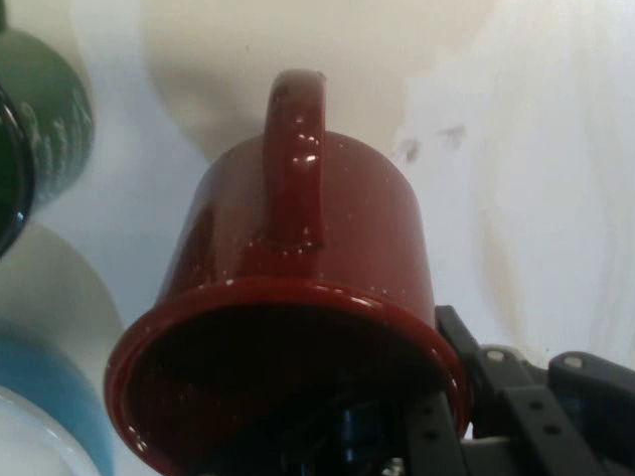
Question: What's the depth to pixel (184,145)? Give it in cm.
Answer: 26.8

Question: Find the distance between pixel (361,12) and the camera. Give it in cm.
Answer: 24.6

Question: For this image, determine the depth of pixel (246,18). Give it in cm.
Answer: 24.8

